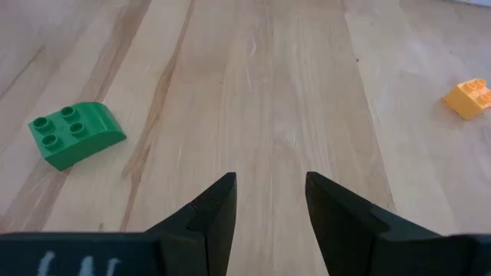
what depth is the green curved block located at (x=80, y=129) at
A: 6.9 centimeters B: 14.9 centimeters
B
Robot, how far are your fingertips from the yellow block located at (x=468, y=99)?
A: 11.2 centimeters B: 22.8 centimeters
B
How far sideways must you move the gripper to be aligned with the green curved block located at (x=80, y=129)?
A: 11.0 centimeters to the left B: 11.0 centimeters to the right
A
